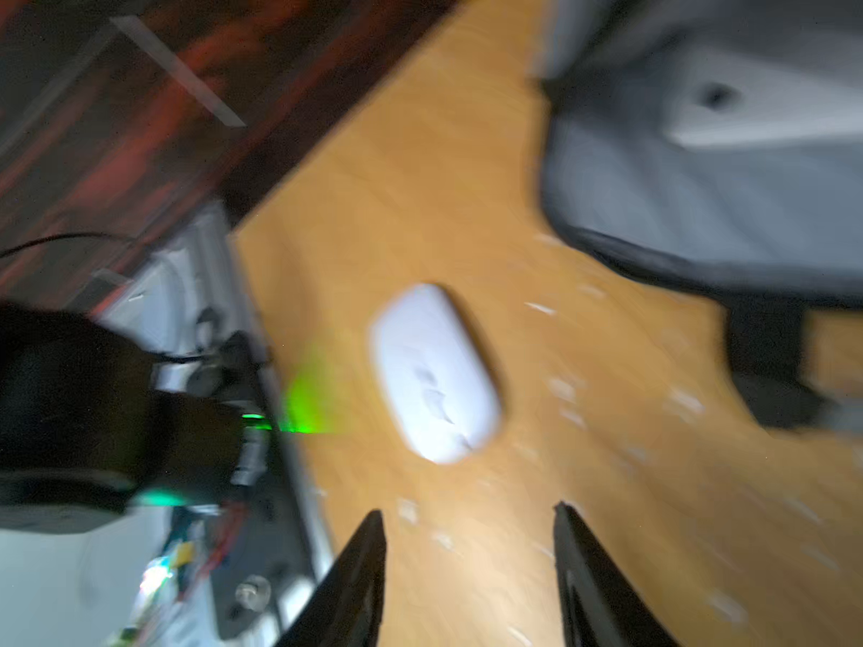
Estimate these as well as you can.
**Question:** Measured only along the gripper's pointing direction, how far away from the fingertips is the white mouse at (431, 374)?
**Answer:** approximately 0.114 meters

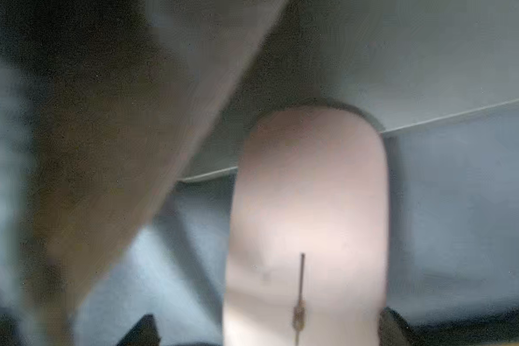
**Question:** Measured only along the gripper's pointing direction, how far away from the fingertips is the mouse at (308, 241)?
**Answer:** approximately 0.021 meters

